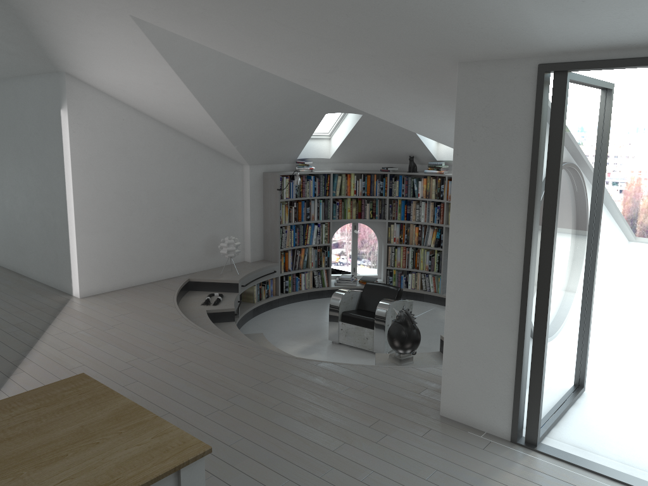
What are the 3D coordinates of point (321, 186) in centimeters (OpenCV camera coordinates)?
(-3, -63, 884)

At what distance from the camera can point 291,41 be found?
3986 mm

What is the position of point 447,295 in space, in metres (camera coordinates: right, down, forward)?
(0.85, 0.48, 3.88)

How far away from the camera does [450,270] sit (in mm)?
3834

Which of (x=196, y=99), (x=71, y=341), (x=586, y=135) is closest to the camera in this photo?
(x=71, y=341)

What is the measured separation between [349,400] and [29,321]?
367 centimetres

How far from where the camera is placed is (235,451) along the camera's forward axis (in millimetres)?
3549

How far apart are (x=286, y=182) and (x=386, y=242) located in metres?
1.91

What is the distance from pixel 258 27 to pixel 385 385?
288cm

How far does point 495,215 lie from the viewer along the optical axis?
3.58m

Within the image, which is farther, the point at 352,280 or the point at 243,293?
the point at 352,280

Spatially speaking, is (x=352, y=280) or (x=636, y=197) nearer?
(x=352, y=280)

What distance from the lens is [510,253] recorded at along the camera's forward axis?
11.6 feet

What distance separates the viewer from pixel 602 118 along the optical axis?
12.4 meters

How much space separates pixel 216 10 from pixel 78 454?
9.55 ft

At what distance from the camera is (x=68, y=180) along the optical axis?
6492 mm

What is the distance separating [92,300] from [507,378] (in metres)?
4.89

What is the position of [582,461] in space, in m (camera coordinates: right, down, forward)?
(1.59, 1.45, 3.46)

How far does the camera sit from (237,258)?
336 inches

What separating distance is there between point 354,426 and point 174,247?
4508mm

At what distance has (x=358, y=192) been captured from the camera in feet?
29.5

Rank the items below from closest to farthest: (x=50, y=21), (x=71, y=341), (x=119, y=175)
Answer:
(x=50, y=21), (x=71, y=341), (x=119, y=175)
